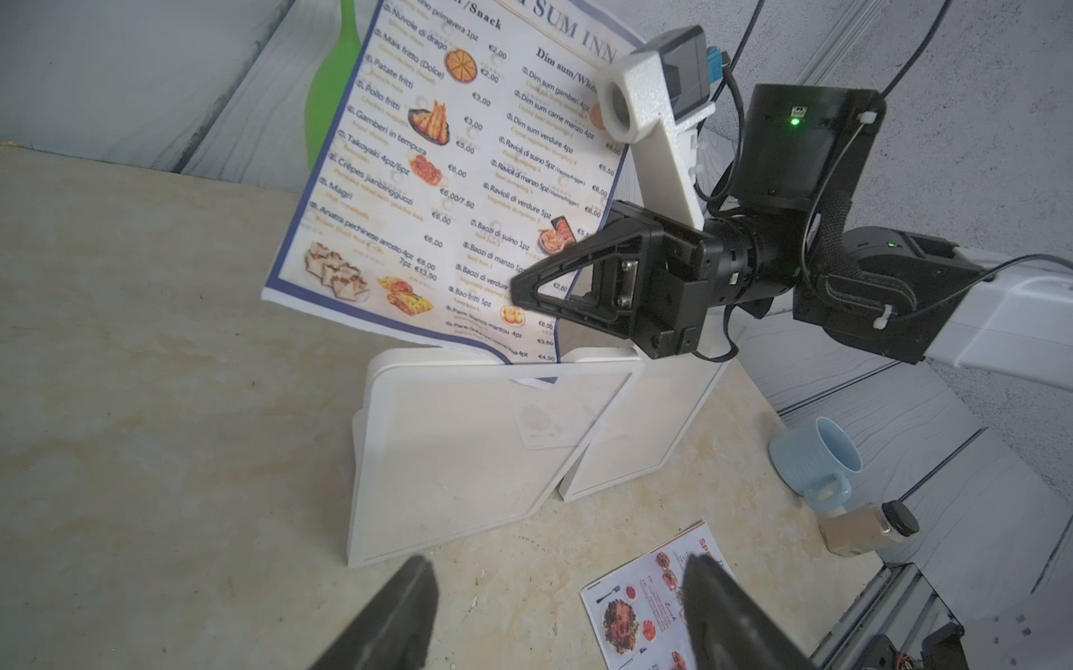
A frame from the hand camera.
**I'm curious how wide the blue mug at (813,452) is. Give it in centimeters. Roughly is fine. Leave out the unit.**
12

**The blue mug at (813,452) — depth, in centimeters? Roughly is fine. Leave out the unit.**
56

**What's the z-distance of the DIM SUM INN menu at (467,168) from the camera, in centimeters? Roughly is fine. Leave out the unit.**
18

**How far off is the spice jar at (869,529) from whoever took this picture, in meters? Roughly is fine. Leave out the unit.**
0.51

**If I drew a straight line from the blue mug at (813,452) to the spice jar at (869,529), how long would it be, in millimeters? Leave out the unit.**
107

